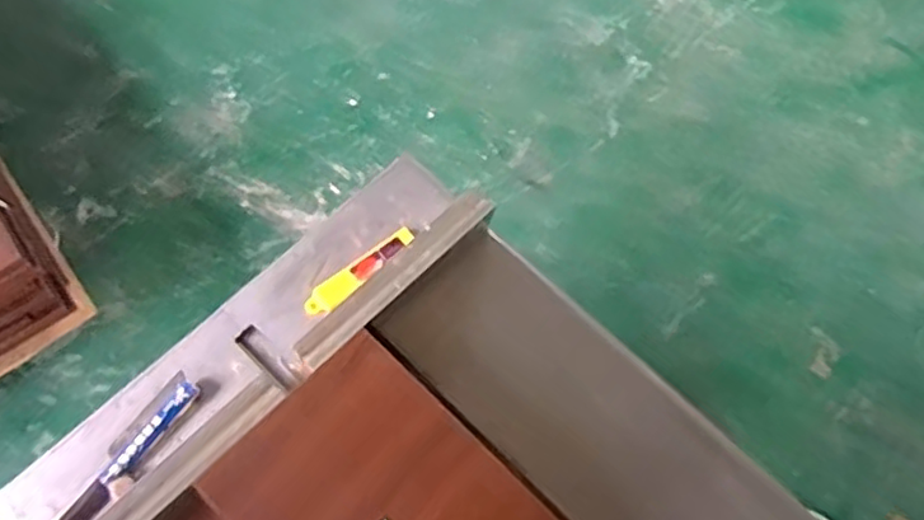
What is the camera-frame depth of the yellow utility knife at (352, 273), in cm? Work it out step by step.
Opposite edges: (305, 313), (412, 232)
True size across the line of sight ~ 13.9 cm
Size in pixels = sqrt((412 - 305)**2 + (313 - 232)**2) = 134 px
Focal length ~ 760 px
Depth = focal length * true size / size in pixels = 760 * 13.9 / 134 = 78.8 cm
